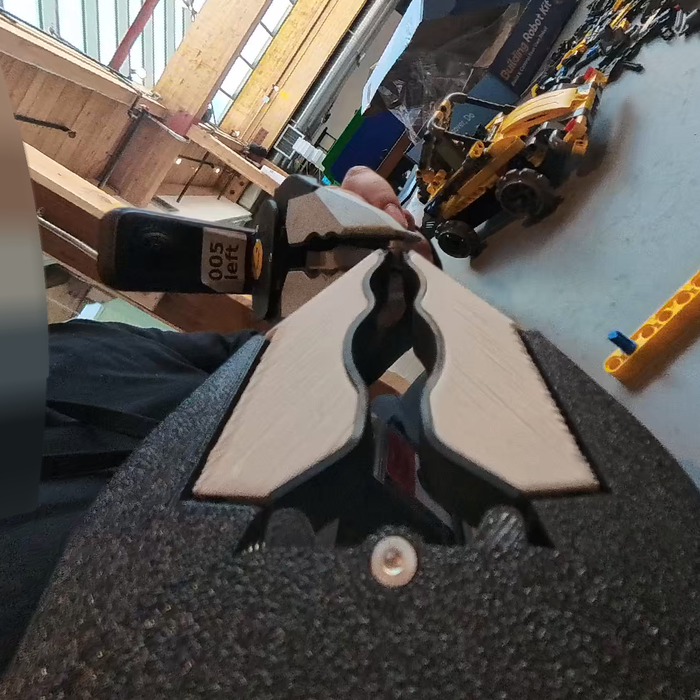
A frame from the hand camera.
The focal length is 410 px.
pixel 67,17 camera range (cm):
467.0
point-to-point distance pixel 67,17–pixel 596,277 (cm):
673.0
est. distance pixel 251,411 to pixel 55,131 (cm):
556.9
